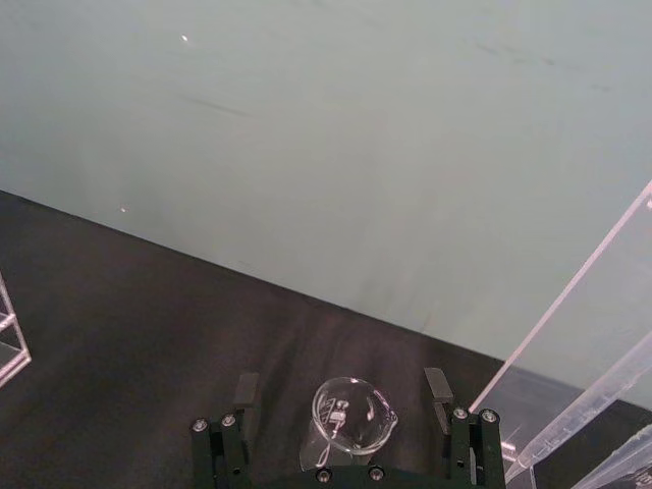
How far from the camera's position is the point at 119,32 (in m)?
0.60

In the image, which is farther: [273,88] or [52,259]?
[273,88]

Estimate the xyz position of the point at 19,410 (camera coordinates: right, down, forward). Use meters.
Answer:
(-0.154, 0.083, 0.201)

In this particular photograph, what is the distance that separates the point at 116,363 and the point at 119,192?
648 millimetres

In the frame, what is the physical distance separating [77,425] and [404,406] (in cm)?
18.2

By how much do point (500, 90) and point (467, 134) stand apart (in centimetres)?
7.0

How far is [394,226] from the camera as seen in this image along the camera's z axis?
0.69 meters

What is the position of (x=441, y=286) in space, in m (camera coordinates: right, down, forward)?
(0.216, 0.076, 0.738)

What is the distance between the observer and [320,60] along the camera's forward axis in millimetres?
556

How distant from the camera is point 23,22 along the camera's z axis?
627 millimetres

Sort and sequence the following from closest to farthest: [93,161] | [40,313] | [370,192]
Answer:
[40,313] < [370,192] < [93,161]

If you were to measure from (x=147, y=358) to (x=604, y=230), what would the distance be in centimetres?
63.5

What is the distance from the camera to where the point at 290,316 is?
11.41 inches

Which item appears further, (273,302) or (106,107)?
(106,107)

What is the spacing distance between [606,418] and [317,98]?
0.50 metres

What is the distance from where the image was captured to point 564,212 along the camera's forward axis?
1.934ft

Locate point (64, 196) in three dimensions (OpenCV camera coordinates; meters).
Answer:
(-0.548, -0.105, 0.839)

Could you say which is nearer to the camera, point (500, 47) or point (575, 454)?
point (575, 454)

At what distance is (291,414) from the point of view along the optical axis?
0.761 feet

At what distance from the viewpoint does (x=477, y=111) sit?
54.1 centimetres

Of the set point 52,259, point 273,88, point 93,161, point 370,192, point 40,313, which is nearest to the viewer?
point 40,313

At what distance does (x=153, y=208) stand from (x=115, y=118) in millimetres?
180

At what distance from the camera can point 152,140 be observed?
2.286 ft
